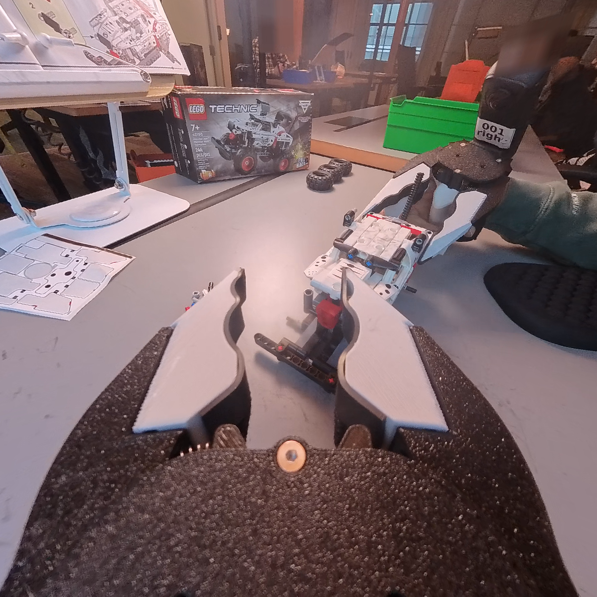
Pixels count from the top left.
what is the distance from camera to the spot at pixel (432, 76) minus the distance to the spot at pixel (65, 161)
Use centimetres. Leave out the unit.
Answer: 172.7
Next, the distance between the spot at pixel (181, 123) and the spot at pixel (65, 161). Use centimetres. Leave out the unit.
Answer: 269.0
am i right that the spot at pixel (322, 104) is further from camera than the spot at pixel (352, 591)
Answer: Yep
Now find how far the spot at pixel (432, 76) is from the spot at pixel (352, 591). Use centimetres. Leave out the unit.
Answer: 564.5
